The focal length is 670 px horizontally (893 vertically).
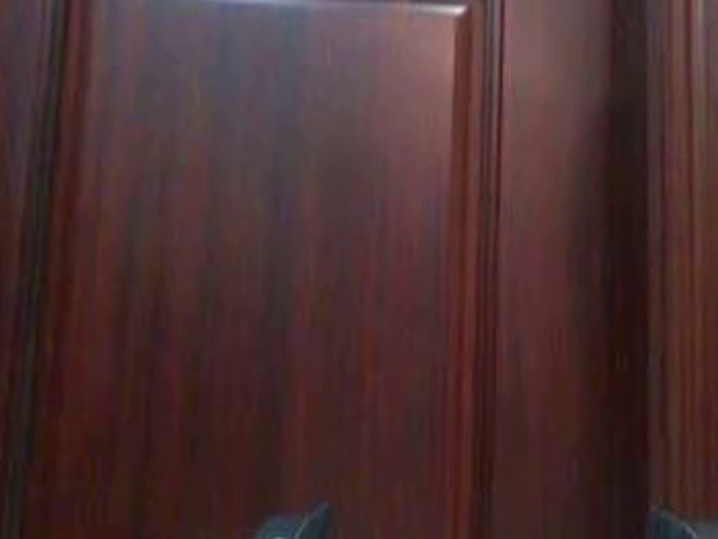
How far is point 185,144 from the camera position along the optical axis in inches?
26.95

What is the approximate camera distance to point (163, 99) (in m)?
0.693

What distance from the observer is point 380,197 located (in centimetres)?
66.0

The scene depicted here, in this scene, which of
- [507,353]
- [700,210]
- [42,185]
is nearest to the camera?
[700,210]

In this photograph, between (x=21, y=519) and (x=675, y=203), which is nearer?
(x=675, y=203)

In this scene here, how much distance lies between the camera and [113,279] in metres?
0.673

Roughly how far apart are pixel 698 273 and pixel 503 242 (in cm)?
19.0

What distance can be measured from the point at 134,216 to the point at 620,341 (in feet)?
1.523

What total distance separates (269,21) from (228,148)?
104 millimetres

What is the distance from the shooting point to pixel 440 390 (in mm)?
630

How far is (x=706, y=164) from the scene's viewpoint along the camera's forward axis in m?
0.509

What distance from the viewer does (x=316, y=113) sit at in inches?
26.68

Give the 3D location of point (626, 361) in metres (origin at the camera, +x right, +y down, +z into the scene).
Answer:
(0.236, 0.061, 0.560)

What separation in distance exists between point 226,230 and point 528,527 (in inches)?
13.96

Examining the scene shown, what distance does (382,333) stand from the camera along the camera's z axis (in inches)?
25.32

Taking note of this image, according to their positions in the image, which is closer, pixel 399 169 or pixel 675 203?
pixel 675 203

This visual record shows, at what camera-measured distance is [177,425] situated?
2.140 ft

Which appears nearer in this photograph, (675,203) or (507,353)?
(675,203)

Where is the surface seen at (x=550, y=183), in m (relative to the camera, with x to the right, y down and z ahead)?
(0.190, -0.063, 0.641)

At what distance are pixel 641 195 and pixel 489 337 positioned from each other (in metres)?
0.171

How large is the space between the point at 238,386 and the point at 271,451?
0.056 metres

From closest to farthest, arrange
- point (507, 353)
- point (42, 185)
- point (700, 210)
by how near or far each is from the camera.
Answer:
point (700, 210) < point (507, 353) < point (42, 185)

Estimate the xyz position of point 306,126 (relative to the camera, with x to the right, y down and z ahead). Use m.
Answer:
(-0.046, -0.104, 0.677)
